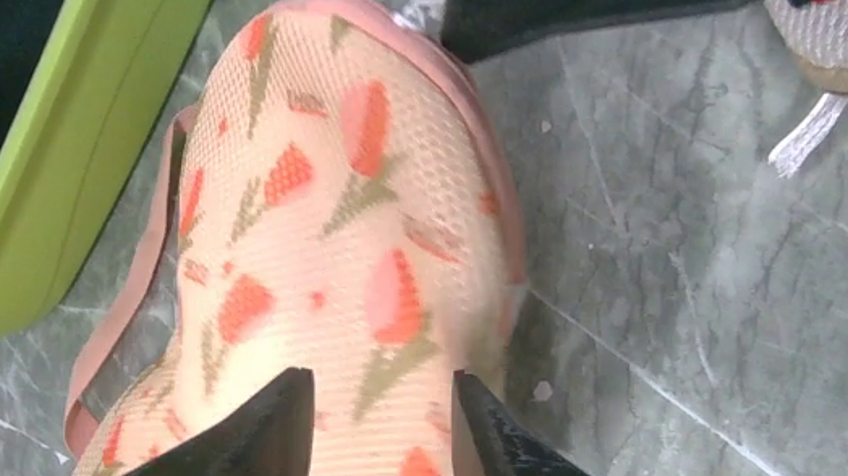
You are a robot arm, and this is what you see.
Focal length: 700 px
The spot at pixel <360, 219> — how far ahead of the fingertips along the approach axis? Tell me briefly.

Estimated 6.3 centimeters.

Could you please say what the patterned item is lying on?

It is lying on a grey, marble-look surface with pale veins.

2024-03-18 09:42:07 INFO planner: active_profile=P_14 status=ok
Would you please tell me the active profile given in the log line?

P_14

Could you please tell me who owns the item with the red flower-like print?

Can't tell from the photo.

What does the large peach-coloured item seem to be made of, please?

It seems to be made of a soft, textured mesh fabric.

